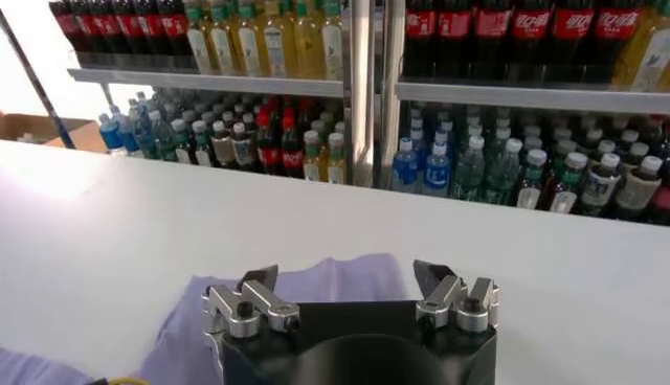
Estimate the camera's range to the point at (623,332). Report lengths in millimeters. Approx. 198 mm.
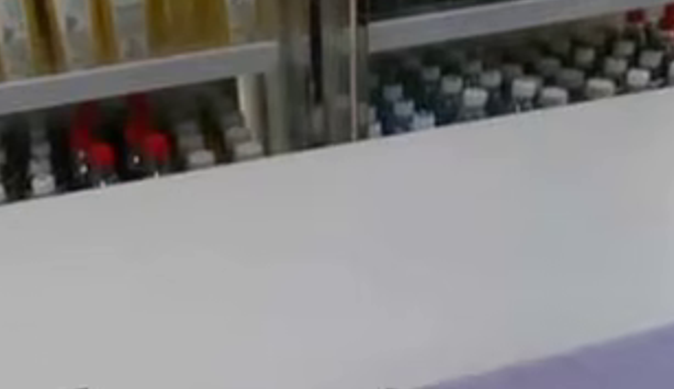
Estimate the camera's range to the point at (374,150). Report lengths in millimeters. Approx. 451 mm.
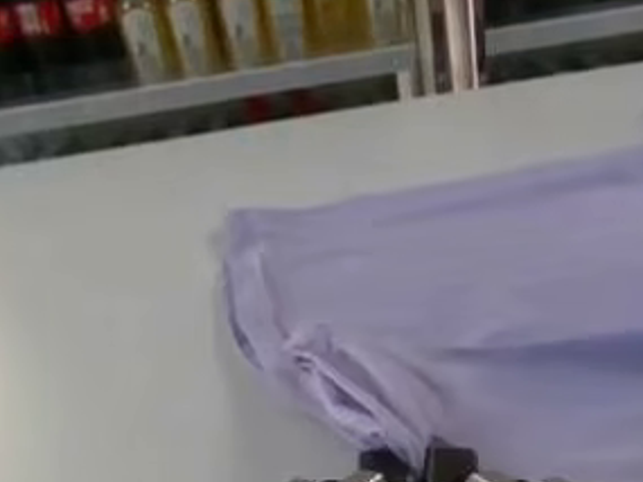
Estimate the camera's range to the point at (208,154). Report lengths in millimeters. Approx. 611 mm.
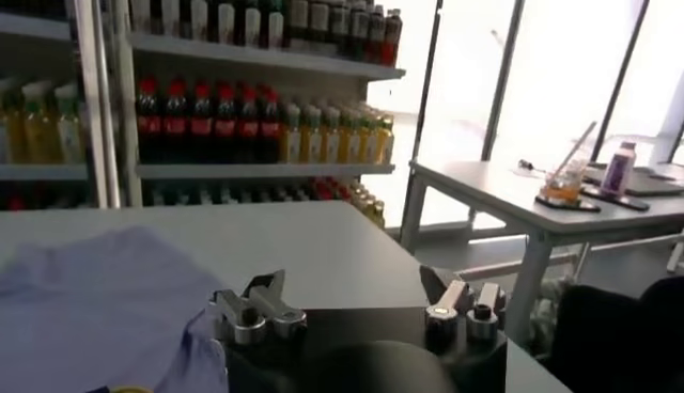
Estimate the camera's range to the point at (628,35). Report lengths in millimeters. Approx. 2484 mm.
